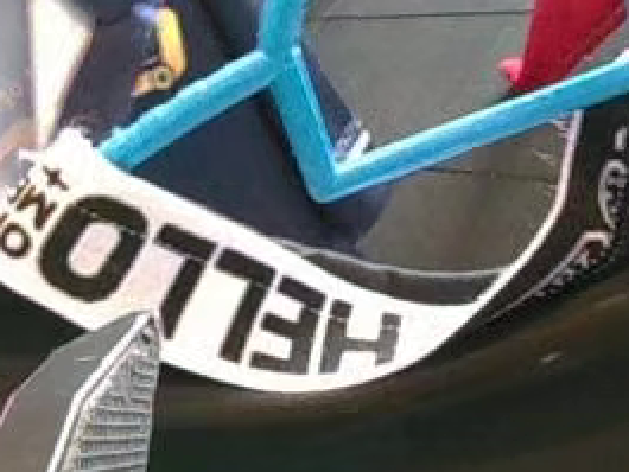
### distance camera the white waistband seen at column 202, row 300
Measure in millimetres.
219 mm, roughly.

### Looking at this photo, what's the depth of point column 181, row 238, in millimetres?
Its depth is about 217 mm.

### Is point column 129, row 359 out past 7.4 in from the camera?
no

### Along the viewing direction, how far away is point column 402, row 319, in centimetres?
22.2 cm.

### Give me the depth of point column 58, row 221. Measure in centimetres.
Somewhere near 21.3 cm.

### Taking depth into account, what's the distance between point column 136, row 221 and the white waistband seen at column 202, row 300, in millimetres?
About 23 mm, straight-line.

